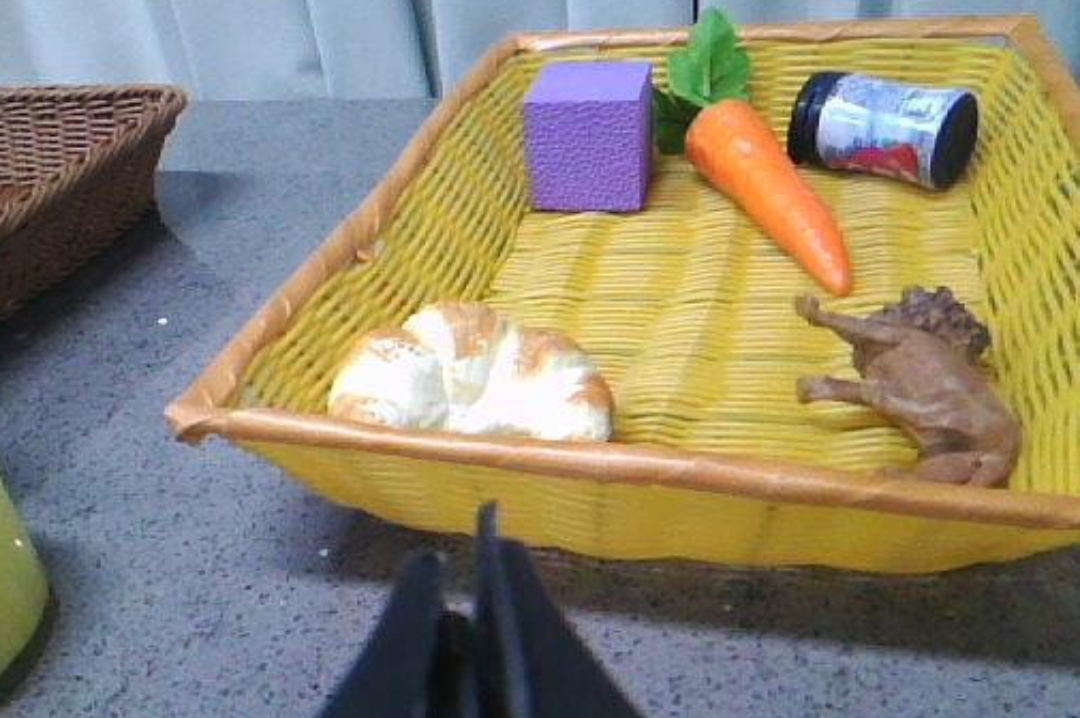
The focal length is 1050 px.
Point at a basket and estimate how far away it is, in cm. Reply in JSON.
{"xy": [719, 471], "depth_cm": 27.7}
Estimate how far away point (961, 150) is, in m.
0.513
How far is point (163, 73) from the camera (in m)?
0.869
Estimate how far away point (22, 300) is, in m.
0.552
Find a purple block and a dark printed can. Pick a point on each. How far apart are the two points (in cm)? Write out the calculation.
Purple block: at (587, 110), depth ~ 51.7 cm
Dark printed can: at (856, 120), depth ~ 52.4 cm
Offset across the image ~ 13.4 cm
Depth offset = 52.4 - 51.7 = 0.7 cm
Distance = sqrt(offset across the image**2 + depth offset**2) = sqrt(13.4**2 + 0.7**2) = 13.4 cm
